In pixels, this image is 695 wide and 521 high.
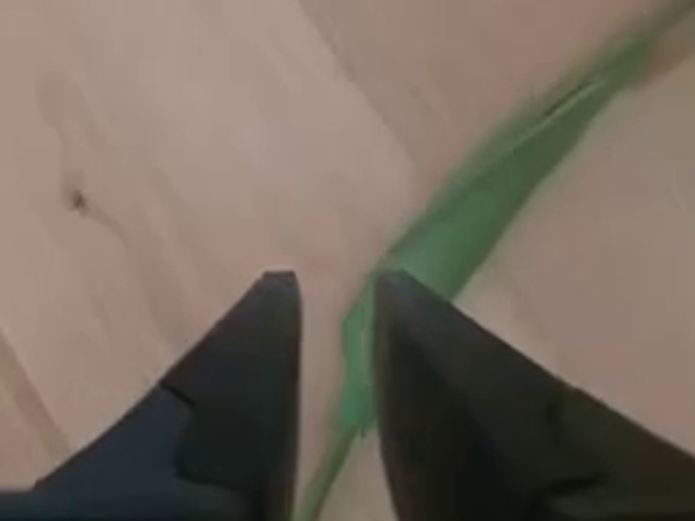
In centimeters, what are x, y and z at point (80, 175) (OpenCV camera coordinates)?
(-5.9, -1.9, 18.7)

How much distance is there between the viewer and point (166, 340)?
0.614 feet

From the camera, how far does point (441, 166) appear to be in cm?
19.1

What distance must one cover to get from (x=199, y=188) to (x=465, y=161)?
5.7 centimetres

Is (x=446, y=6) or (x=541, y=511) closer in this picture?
(x=541, y=511)

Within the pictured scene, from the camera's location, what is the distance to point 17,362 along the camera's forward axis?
18.6cm

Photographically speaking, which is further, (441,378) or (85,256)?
(85,256)

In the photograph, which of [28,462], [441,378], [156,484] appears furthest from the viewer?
[28,462]

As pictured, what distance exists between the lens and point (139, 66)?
0.188m

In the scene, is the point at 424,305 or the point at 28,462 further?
the point at 28,462

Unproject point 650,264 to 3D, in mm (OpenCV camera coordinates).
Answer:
(62, 0, 192)

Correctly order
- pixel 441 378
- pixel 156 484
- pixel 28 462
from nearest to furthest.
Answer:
1. pixel 156 484
2. pixel 441 378
3. pixel 28 462

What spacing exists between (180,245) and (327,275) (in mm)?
32

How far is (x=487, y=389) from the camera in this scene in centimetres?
7.8

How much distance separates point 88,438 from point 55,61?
0.270 ft

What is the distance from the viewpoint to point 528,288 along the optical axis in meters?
0.191

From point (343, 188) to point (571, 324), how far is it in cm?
5.5

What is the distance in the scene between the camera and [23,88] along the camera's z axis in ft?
0.613

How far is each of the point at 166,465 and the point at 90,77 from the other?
143 mm

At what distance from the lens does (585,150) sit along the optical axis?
0.631 ft

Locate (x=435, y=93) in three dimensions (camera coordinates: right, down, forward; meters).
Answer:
(0.019, -0.036, 0.191)

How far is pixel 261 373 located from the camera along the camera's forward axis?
0.078 m

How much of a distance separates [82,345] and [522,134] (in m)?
0.104
